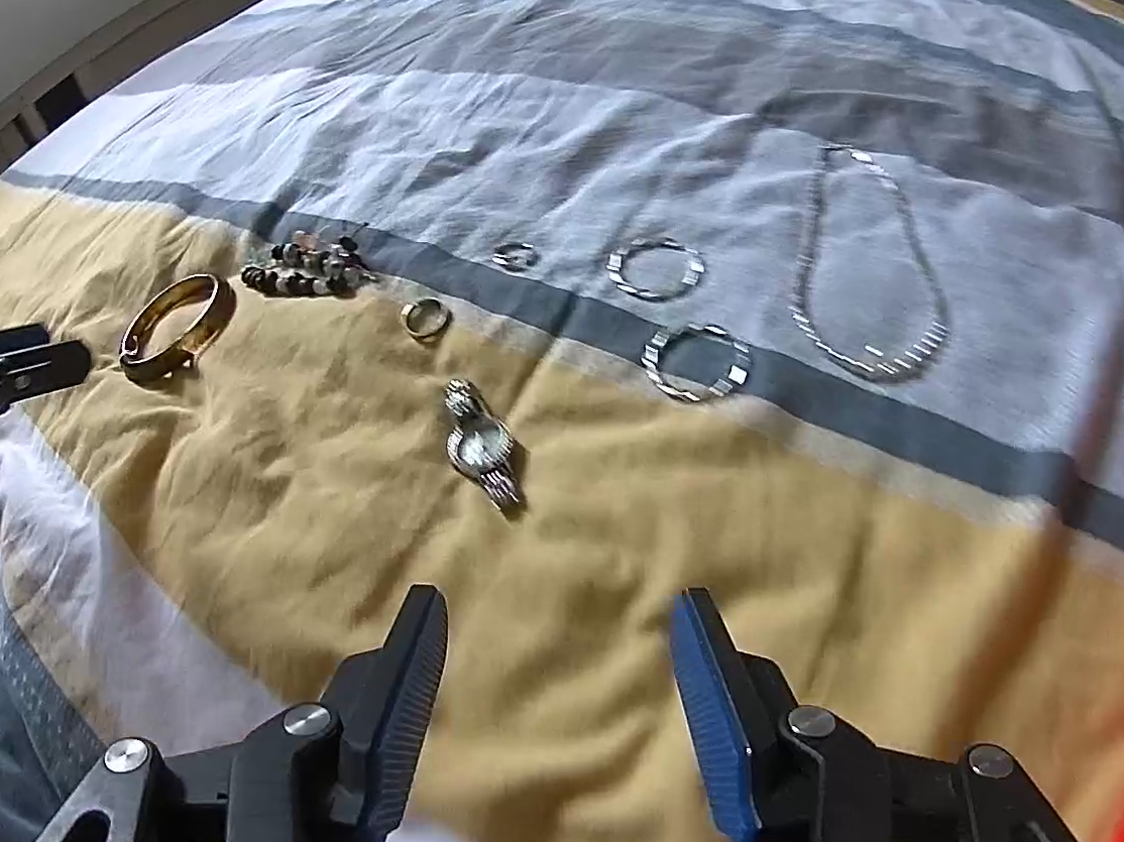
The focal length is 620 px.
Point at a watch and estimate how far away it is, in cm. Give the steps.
Pixel: (480, 445)
Edges: (455, 468), (507, 427)
Apparent size = √((507 - 455)² + (468 - 427)²) = 66 px
True size ≈ 2.4 cm
Depth = focal length · true size / apparent size = 620 · 2.4 / 66 = 22.5 cm
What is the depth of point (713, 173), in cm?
30.3
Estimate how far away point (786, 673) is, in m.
0.165
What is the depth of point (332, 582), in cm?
19.9
